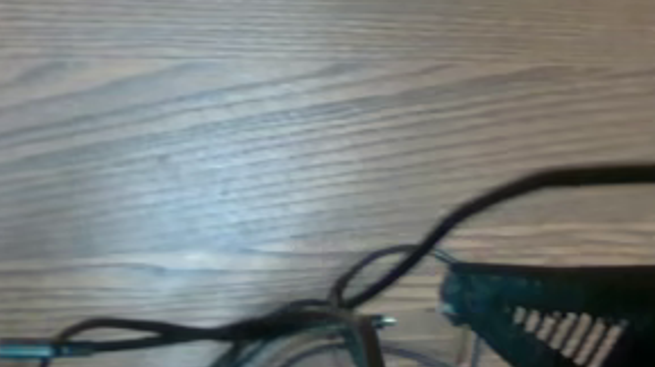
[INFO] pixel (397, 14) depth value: 52.4 cm
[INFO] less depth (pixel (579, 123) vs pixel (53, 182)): pixel (53, 182)
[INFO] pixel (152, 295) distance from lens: 45.5 cm
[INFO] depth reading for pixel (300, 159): 49.2 cm
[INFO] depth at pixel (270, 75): 49.2 cm
